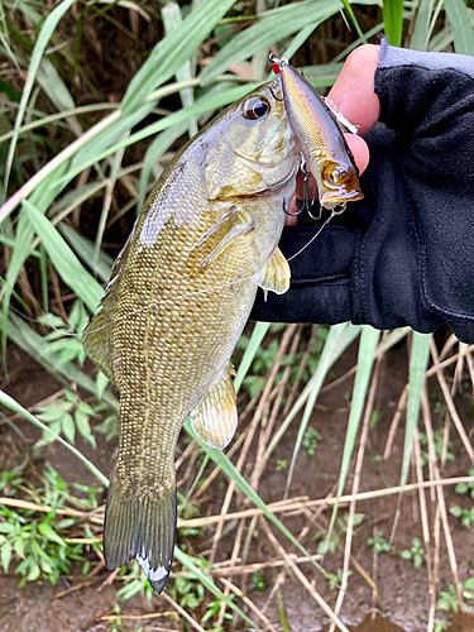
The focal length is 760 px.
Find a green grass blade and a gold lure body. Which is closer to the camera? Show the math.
Green grass blade: at (355, 406), depth ≈ 40.6 cm
Gold lure body: at (319, 139), depth ≈ 28.1 cm
Comparison: 28.1 < 40.6
Answer: gold lure body
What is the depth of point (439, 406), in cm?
53.5
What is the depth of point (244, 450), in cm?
53.1
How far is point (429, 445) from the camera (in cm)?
51.0
